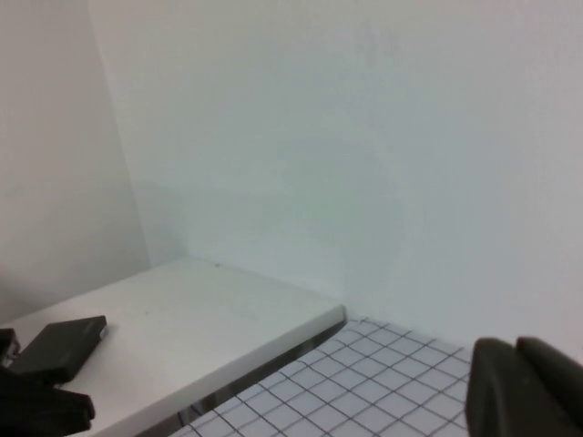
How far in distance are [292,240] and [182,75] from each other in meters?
0.39

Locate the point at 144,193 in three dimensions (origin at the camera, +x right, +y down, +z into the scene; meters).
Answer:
(-0.352, -0.081, 1.389)

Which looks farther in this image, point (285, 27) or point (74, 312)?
point (74, 312)

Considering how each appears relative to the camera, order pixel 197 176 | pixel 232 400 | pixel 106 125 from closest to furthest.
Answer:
1. pixel 232 400
2. pixel 197 176
3. pixel 106 125

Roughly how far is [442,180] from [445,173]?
0.036ft

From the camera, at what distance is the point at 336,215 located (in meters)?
0.84

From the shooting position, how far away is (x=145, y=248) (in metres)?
1.51

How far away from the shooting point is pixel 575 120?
1.738 feet

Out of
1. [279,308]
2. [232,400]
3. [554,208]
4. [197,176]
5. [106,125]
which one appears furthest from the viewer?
[106,125]

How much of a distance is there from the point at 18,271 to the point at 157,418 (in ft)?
2.53

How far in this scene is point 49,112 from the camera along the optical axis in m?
1.31

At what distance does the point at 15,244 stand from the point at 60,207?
13.5 cm

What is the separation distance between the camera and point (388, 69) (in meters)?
0.68

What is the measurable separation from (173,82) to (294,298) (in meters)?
0.50

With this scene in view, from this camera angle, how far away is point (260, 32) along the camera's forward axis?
837mm

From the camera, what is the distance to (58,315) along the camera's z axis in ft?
3.54

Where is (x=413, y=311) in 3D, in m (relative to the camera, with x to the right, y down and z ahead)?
(0.183, 0.123, 0.783)

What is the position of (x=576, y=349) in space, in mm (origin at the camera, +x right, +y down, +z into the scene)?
(321, 136, 611)

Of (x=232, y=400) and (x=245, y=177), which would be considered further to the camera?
(x=245, y=177)

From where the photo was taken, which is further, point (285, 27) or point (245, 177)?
point (245, 177)

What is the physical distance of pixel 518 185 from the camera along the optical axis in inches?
23.48

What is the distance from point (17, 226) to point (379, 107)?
0.98 meters

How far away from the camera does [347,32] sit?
0.71 meters
